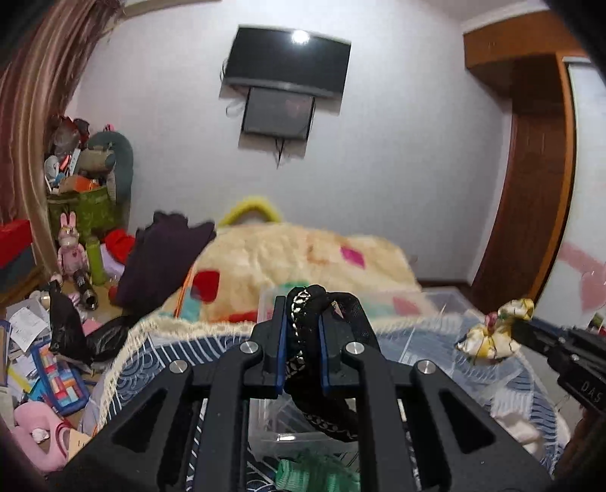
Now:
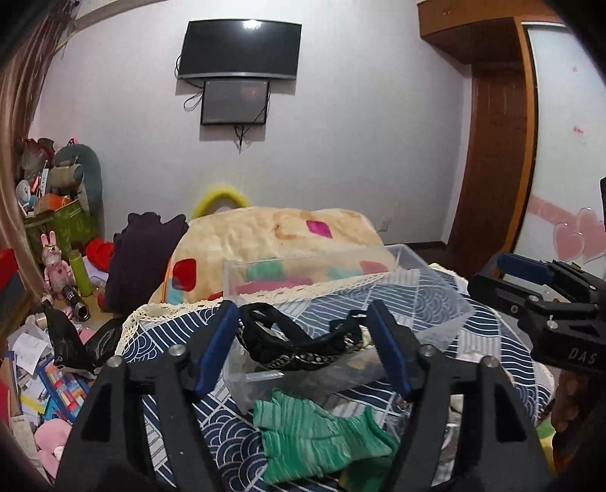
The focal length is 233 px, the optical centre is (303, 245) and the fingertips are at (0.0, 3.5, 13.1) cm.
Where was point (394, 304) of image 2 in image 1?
[435, 352]
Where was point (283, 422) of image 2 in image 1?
[311, 487]
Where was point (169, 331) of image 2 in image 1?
[181, 353]
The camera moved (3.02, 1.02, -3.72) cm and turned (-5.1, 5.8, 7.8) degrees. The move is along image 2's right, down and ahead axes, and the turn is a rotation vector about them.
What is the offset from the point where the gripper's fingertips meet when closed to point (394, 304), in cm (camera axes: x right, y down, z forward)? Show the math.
Match in image 1: (435, 352)
Lens distortion: too large to triangulate
Depth by eye ≈ 31.7 cm
Right of the camera ≈ 13.5 cm
Down from the camera ≈ 8.7 cm
From the fingertips = (right, down, depth) − fingertips = (13.5, 8.7, 31.7) − (0.0, 3.5, 13.1) = (13.5, 5.2, 18.6) cm
Between the fingers? no
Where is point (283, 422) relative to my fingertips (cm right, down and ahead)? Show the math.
Match in image 1: (311, 487)
Lens distortion: too large to triangulate
Depth by eye ≈ 13.2 cm
Right of the camera ≈ -1.4 cm
Down from the camera ≈ 12.8 cm
From the fingertips = (right, down, depth) − fingertips = (-1.4, 12.8, 13.2) − (0.0, 3.5, 13.1) = (-1.4, 9.3, 0.1) cm
Between the fingers? no
